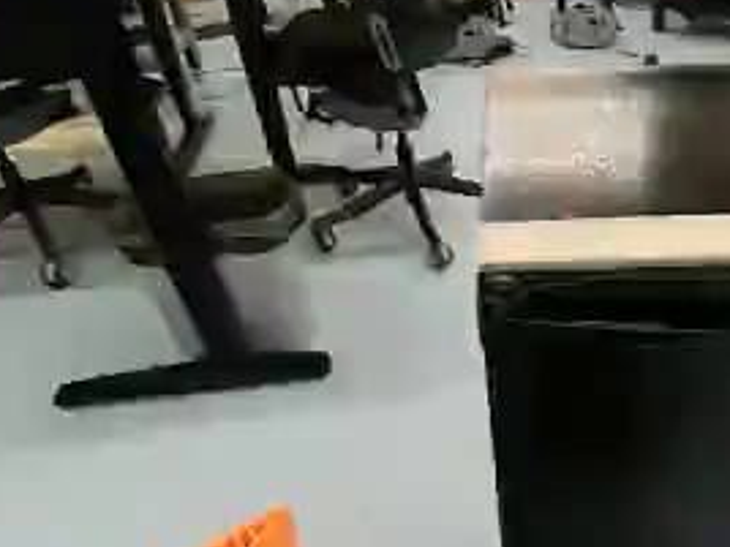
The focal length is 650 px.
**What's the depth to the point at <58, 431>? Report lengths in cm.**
148.3 cm

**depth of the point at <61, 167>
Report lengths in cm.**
246.7 cm

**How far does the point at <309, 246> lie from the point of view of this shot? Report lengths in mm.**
2036 mm

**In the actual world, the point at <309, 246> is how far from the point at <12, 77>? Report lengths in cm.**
73.1 cm

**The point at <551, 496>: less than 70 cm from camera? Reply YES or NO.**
YES

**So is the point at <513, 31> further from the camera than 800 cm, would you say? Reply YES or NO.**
NO

